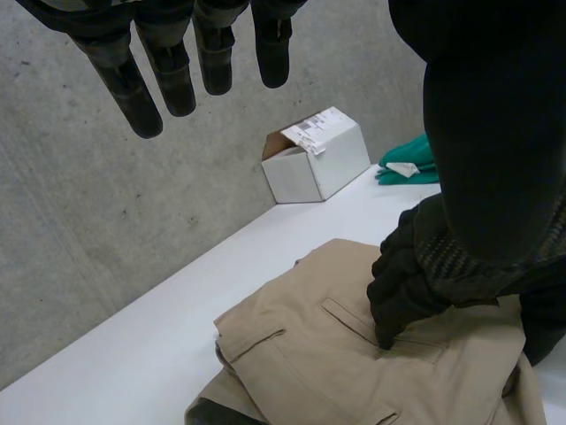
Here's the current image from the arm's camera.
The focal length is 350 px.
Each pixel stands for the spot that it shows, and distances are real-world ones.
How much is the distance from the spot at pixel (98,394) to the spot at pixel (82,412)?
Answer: 0.024 m
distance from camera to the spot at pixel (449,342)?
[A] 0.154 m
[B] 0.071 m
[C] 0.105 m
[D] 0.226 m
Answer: [D]
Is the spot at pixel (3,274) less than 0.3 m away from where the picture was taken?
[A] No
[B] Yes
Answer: [A]
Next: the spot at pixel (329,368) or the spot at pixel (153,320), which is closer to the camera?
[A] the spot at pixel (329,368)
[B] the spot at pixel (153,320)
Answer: [A]
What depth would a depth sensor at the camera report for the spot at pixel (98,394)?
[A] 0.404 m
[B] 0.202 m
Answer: [A]
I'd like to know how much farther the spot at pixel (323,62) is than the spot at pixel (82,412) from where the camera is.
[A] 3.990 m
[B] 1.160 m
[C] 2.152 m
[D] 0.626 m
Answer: [D]
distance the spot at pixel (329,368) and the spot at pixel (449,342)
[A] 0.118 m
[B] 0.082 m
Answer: [B]
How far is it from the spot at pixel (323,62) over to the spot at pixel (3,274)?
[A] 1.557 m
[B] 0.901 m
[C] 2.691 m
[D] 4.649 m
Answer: [B]
